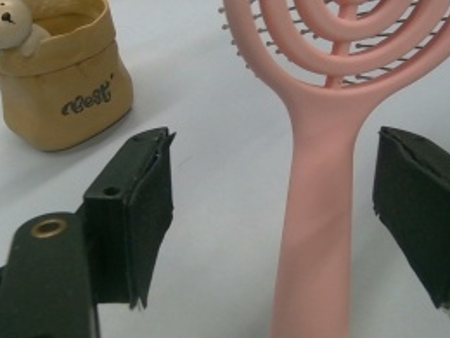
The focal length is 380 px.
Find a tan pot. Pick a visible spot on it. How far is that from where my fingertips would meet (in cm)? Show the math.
Where the fingertips would meet: pixel (266, 158), depth ≈ 11.4 cm
Tan pot: pixel (64, 85), depth ≈ 21.9 cm
Ahead = object depth - fingertip depth = 21.9 - 11.4 = 10.5 cm
Right of the fingertips ≈ -10.9 cm
Down from the fingertips ≈ -3.5 cm
Distance = √(ahead² + right² + down²) = √(10.5² + (-10.9)² + (-3.5)²) = 15.5 cm
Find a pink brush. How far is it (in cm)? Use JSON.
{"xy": [388, 13], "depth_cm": 9.5}
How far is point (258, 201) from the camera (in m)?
0.218
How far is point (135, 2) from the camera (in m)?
0.403
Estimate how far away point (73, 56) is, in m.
0.213
